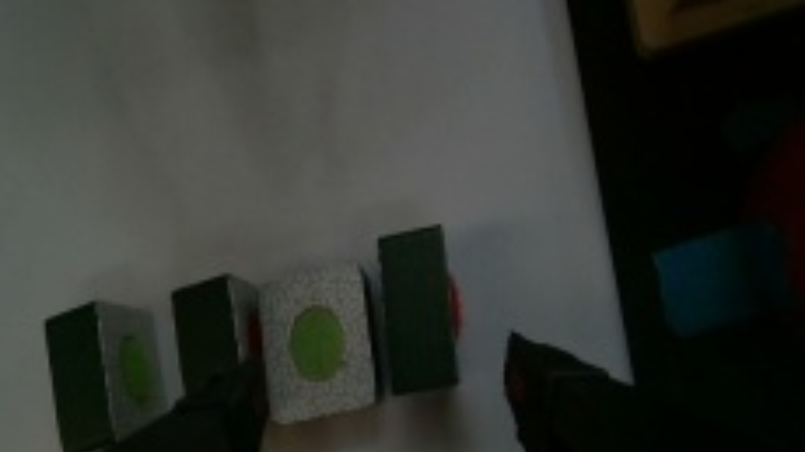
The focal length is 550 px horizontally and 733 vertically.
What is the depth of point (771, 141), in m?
0.192
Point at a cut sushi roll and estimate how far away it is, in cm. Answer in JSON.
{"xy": [278, 352], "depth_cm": 18.5}
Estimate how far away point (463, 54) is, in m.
0.211
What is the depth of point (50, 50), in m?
0.234
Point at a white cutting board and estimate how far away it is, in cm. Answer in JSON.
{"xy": [327, 141], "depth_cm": 21.4}
